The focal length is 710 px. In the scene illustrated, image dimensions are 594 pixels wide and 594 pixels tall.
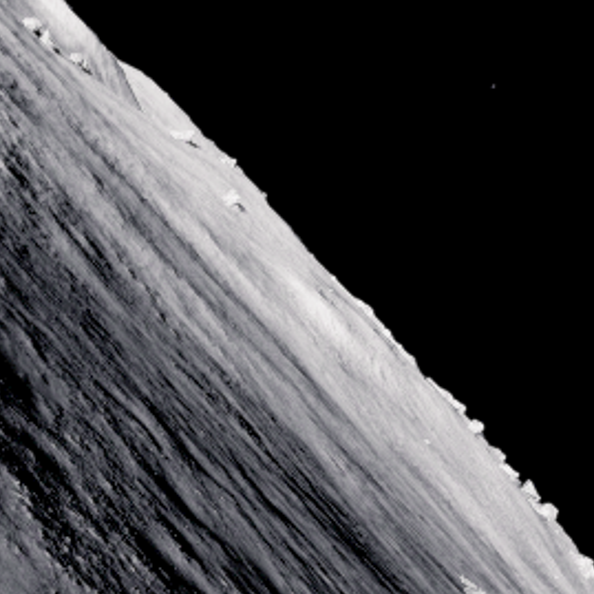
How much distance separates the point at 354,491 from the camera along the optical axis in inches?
1270

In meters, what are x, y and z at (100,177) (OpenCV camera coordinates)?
(-12.91, -7.78, 44.05)

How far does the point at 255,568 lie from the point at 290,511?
635 centimetres

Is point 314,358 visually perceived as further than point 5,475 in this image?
Yes

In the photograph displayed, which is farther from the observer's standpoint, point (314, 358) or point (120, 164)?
point (314, 358)

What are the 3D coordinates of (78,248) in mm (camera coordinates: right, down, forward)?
(-7262, -1615, 22279)

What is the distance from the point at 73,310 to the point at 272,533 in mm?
5674

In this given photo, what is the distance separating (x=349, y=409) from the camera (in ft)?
210

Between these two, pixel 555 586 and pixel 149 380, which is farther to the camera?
pixel 555 586

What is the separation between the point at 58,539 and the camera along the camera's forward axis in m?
4.67

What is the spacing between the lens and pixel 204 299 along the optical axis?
40.8 meters

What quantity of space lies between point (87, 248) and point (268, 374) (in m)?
17.2

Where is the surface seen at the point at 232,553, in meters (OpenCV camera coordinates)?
(-0.80, 2.95, 8.28)

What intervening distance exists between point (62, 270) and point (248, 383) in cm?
1541

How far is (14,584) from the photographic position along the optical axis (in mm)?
3755

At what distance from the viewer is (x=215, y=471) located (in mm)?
11622

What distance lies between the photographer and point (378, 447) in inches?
2388

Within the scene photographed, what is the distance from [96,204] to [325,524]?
21965mm

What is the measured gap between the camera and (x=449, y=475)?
260 feet

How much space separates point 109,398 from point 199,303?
28431mm

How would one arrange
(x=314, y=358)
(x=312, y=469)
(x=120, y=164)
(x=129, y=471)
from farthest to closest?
(x=314, y=358), (x=120, y=164), (x=312, y=469), (x=129, y=471)

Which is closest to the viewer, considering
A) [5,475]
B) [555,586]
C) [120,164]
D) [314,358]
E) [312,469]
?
[5,475]

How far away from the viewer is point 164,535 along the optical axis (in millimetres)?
6699
